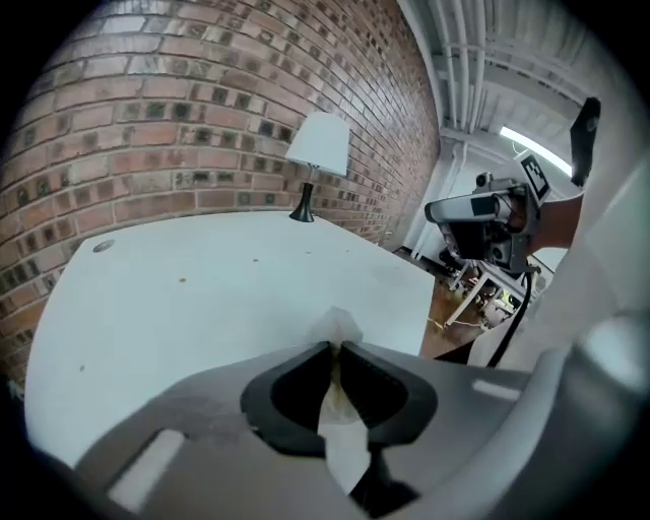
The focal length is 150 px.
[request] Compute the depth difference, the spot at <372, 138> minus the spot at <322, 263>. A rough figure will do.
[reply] About 0.44 m.
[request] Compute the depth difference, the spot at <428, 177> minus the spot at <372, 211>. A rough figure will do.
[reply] About 1.05 m.
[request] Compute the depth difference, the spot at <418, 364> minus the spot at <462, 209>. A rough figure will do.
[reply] About -0.07 m.
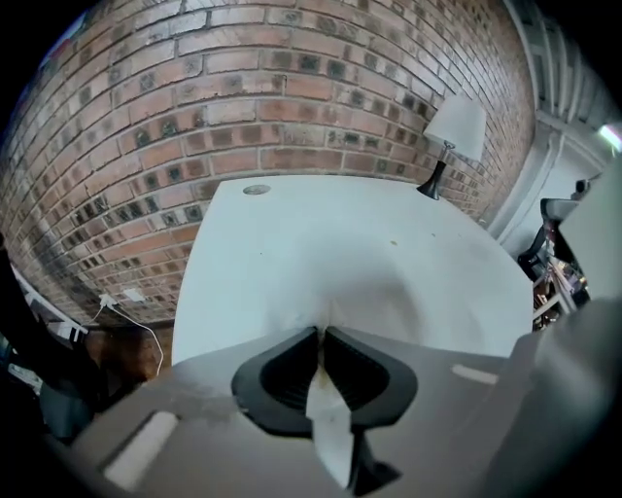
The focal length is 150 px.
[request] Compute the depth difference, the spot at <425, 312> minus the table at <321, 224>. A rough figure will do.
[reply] About -0.09 m.
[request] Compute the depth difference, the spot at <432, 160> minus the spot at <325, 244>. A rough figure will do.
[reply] About 0.29 m.
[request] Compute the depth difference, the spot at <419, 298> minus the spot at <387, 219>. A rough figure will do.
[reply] About -0.12 m.
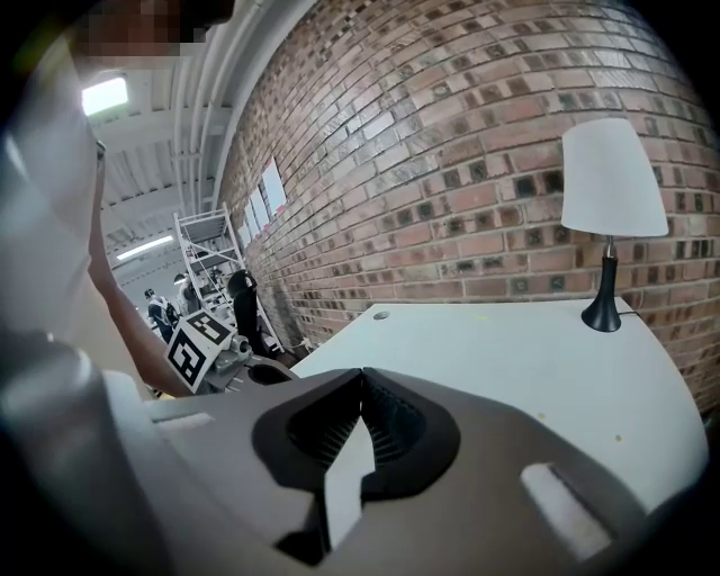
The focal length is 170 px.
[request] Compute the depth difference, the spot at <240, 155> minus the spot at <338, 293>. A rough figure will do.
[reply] About 0.20 m.
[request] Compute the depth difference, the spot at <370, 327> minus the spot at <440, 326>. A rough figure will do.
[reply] About 0.12 m.
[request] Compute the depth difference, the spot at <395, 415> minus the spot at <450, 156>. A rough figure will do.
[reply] About -0.28 m.
